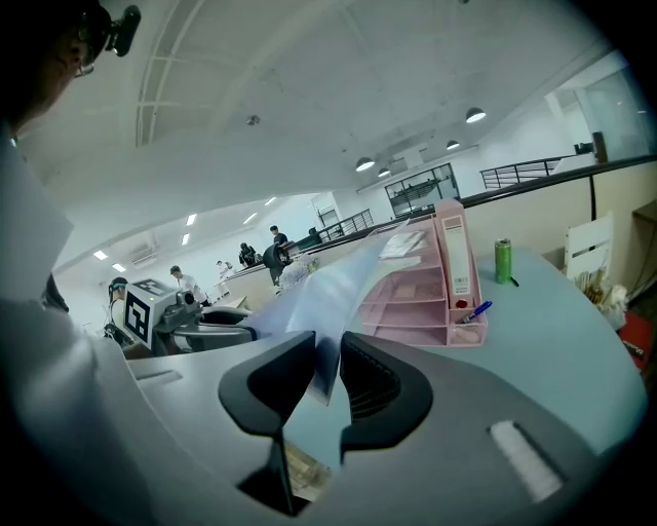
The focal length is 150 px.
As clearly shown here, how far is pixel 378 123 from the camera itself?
11.187 ft

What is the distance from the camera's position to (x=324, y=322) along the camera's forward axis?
0.113 metres

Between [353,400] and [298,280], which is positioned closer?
[353,400]

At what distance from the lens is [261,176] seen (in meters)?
2.806

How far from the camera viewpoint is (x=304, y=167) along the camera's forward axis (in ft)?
11.860

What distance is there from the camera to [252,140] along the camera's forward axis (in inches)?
93.36

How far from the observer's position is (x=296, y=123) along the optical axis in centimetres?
262.1

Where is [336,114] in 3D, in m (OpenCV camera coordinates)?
(0.143, -3.205, 2.739)

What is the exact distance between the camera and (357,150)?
4404 mm

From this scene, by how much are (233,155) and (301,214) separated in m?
3.480

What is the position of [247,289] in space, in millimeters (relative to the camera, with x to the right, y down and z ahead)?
(-971, 381, 1686)

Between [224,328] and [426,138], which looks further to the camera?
[426,138]

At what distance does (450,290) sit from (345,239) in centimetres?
68.3

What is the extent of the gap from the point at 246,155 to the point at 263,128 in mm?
644

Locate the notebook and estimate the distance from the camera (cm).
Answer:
(334,293), 12.0 cm

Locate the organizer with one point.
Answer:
[431,299]

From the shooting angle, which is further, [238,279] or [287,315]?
[238,279]

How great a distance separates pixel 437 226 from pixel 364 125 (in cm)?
471.0

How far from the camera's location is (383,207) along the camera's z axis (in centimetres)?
636.9
